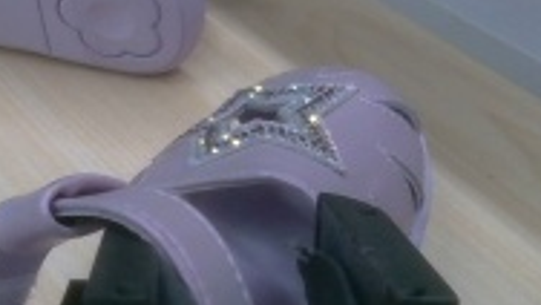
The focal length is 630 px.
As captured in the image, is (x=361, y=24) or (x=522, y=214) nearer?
(x=522, y=214)

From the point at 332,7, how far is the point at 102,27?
100 millimetres

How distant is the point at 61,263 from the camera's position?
17.6 cm

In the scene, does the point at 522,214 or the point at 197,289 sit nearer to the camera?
the point at 197,289

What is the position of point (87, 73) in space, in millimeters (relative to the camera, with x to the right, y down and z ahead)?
(-69, -30, 233)

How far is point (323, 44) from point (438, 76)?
4.4 cm

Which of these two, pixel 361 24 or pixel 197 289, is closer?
pixel 197 289

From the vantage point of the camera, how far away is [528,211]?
0.203m

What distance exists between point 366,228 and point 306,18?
0.181 m

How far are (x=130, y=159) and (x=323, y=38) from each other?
9.4 centimetres

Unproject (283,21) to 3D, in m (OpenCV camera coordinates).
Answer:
(0.004, -0.052, 0.260)

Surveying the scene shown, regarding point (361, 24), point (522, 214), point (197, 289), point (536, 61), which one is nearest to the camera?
point (197, 289)

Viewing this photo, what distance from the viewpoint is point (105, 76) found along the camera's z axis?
0.232m

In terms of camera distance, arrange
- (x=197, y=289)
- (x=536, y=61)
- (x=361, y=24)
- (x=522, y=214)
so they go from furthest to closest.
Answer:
1. (x=361, y=24)
2. (x=536, y=61)
3. (x=522, y=214)
4. (x=197, y=289)

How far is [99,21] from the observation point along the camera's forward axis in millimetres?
212

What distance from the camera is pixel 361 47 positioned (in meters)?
0.251

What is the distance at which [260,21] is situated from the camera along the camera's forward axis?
0.850 feet

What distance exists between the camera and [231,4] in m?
0.265

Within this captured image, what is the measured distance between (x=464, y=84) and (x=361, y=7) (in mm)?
56

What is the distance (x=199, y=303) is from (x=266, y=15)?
0.195 metres

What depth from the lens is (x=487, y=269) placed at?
188 mm

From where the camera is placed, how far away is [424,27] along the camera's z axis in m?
0.261

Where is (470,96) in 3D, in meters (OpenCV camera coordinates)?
(0.070, -0.019, 0.237)
